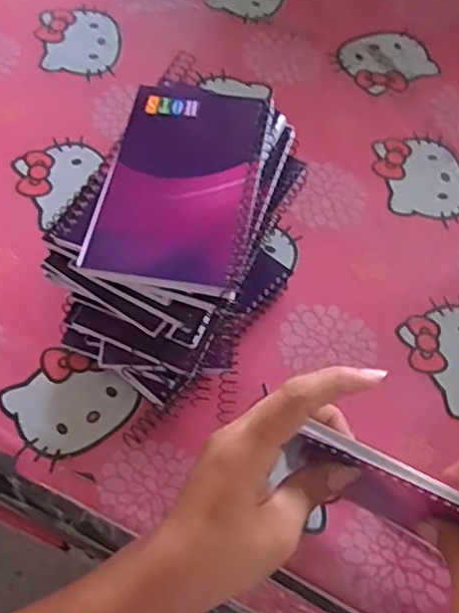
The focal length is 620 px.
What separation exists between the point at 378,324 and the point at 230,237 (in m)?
0.160

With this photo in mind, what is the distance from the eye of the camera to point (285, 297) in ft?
1.441

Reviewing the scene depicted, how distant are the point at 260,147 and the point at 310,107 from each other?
0.207 meters

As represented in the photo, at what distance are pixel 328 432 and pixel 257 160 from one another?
6.09 inches

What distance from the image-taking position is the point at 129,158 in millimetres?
355

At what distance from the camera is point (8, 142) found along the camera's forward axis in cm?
50.1

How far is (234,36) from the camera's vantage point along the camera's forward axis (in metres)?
0.571

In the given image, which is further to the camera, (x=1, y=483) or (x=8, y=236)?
(x=8, y=236)

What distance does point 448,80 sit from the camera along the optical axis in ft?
1.806

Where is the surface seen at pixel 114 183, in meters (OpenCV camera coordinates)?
(-0.062, -0.067, 0.346)

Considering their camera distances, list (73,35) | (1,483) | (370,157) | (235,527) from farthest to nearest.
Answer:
(73,35) → (370,157) → (1,483) → (235,527)

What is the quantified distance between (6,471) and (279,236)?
0.812ft

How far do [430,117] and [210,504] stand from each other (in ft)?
1.318

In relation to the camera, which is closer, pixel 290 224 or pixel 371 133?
pixel 290 224

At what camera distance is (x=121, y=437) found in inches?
15.38

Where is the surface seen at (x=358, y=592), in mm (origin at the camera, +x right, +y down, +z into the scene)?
(75, 166, 350)

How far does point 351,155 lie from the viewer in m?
0.510

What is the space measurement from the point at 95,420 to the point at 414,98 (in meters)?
0.381

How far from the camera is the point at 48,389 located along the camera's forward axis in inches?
16.01

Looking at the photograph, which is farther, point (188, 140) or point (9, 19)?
point (9, 19)

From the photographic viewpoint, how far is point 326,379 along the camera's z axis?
0.914 feet

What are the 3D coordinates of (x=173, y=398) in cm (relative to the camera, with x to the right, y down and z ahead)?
(-3.5, 5.9, 39.3)

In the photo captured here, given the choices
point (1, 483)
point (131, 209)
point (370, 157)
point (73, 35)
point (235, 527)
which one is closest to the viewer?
point (235, 527)
